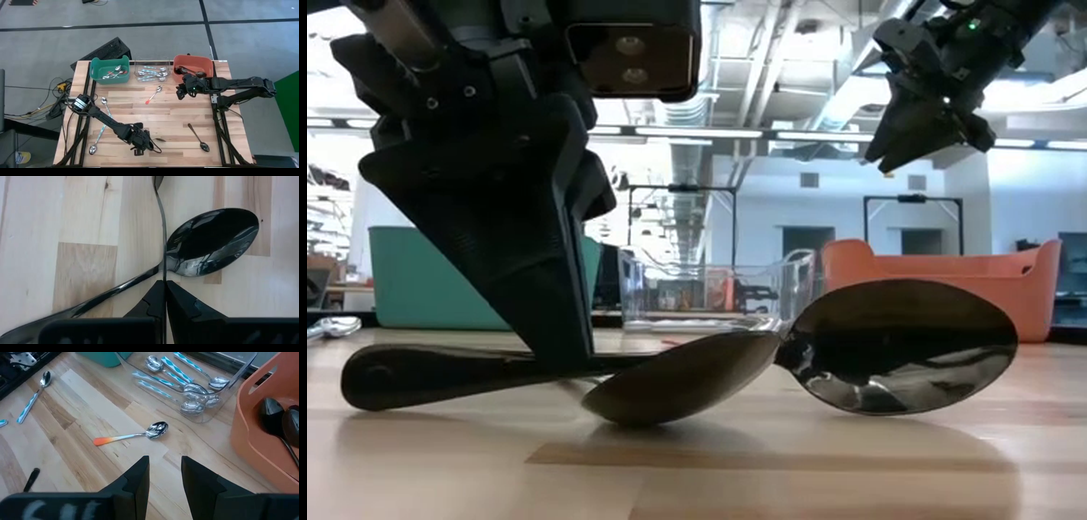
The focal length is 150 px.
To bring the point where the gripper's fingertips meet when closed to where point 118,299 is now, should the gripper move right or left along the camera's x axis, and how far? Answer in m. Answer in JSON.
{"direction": "left", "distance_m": 0.035}

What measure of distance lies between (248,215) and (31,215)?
0.16m

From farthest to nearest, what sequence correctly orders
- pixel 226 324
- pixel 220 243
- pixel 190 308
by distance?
pixel 220 243
pixel 190 308
pixel 226 324

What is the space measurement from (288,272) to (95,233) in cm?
15.6

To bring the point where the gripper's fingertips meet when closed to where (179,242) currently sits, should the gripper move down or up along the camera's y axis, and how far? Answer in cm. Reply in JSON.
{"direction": "up", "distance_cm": 3.3}

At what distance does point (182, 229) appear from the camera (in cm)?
11.2

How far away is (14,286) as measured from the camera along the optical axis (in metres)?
0.11

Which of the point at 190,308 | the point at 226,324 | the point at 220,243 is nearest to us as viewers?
the point at 226,324

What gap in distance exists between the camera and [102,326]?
35mm

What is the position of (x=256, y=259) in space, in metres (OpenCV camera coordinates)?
(0.084, -0.002, 0.120)

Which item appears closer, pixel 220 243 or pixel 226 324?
pixel 226 324

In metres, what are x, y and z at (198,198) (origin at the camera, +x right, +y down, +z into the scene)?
(0.037, -0.050, 0.118)

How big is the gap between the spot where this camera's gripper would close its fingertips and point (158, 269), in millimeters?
15

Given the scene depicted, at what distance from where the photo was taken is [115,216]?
4.50 inches

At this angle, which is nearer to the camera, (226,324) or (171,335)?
(226,324)

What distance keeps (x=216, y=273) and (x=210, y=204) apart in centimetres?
5.5

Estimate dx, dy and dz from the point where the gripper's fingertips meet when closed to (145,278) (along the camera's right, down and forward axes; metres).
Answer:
(-0.014, -0.006, 0.004)

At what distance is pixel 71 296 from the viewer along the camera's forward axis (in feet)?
0.36

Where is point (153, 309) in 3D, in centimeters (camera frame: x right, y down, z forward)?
(0.1, 2.0, 6.5)

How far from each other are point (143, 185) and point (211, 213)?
5.6cm

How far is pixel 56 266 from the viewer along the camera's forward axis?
0.11 m

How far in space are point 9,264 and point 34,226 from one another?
0.03 m

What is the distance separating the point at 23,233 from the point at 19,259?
0.75 inches

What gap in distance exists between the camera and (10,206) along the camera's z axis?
4.34 inches

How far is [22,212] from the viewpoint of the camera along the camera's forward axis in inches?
4.35

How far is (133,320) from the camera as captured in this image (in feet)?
0.12

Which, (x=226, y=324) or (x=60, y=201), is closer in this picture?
(x=226, y=324)
